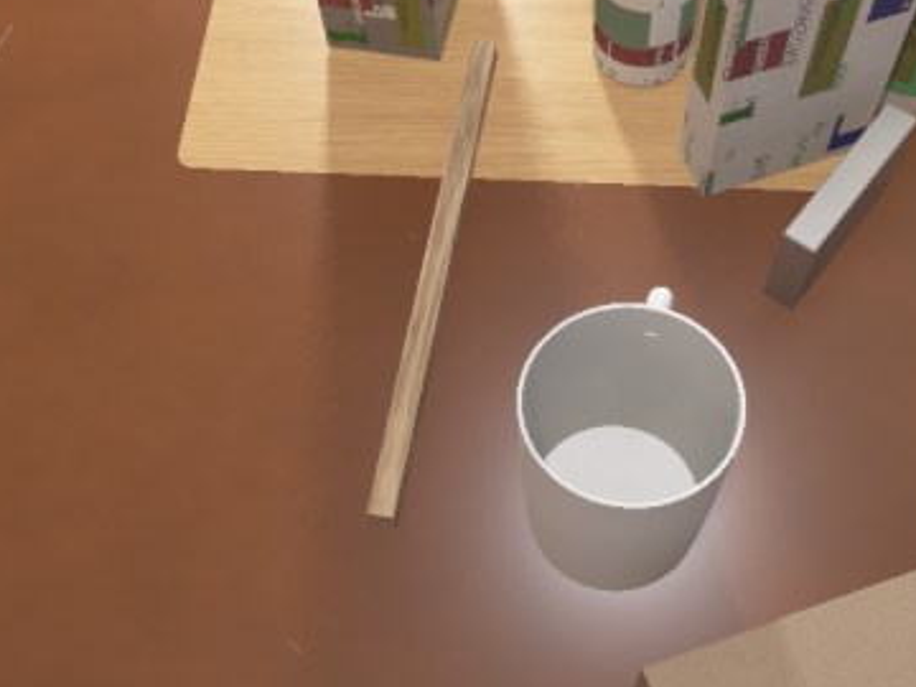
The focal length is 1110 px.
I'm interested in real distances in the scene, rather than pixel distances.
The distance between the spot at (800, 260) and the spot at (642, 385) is 0.103 m.
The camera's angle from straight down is 30 deg.
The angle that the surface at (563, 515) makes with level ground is 89 deg.
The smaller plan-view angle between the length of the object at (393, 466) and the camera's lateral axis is 80 deg.
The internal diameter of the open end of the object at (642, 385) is 0.080 m.
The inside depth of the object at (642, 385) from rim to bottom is 0.102 m.
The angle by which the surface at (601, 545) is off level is 89 deg.
